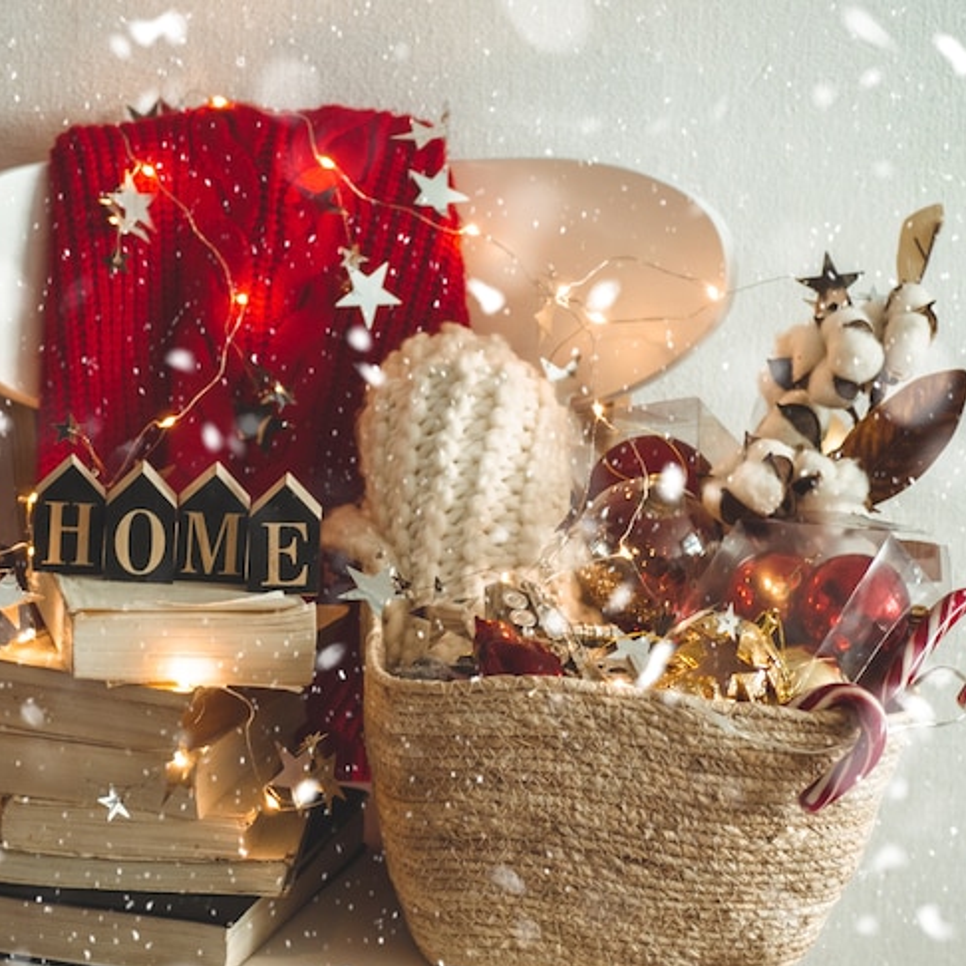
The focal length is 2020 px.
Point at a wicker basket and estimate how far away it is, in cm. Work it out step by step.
Location: (609, 825)
Endpoints: (374, 790), (859, 857)
Apparent size = √((859 - 374)² + (857 - 790)²) = 490 px
Actual size ≈ 24.1 cm
Depth = focal length · actual size / apparent size = 2020 · 24.1 / 490 = 99.4 cm
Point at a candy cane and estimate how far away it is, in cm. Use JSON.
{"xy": [937, 635], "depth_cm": 97.0}
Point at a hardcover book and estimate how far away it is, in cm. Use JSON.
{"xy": [124, 917], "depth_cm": 102.1}
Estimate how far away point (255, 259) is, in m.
1.191
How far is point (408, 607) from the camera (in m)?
1.063
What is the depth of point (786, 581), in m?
1.018
